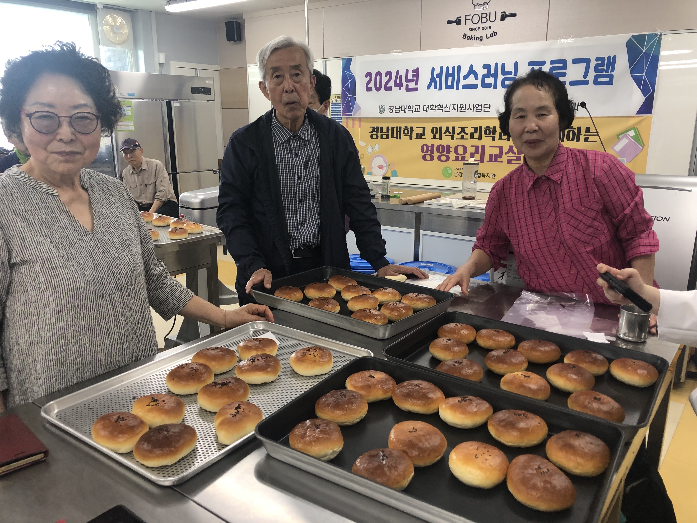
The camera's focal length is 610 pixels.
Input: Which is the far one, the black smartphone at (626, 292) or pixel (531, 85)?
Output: That would be pixel (531, 85).
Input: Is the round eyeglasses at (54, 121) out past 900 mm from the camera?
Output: yes
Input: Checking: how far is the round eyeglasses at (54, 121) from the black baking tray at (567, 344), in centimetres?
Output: About 108.1 cm apart.
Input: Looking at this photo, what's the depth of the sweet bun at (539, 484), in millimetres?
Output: The depth is 824 mm.
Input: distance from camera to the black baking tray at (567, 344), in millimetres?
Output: Around 1227 mm.
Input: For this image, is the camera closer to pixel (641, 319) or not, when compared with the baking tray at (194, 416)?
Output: no
